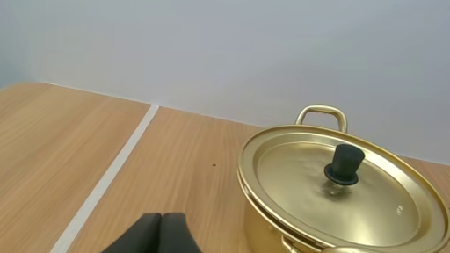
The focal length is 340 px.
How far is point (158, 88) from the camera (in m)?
0.510
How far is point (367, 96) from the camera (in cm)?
45.2
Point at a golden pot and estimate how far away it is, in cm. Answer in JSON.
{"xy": [342, 217], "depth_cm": 24.9}
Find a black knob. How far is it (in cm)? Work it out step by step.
Location: (340, 172)
Opposite edges: (338, 184), (349, 144)
Apparent size = √((349 − 338)² + (184 − 144)²) = 41 px
True size ≈ 3.4 cm
Distance = focal length × true size / apparent size = 340 × 3.4 / 41 = 28.2 cm
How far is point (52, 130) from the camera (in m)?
0.436
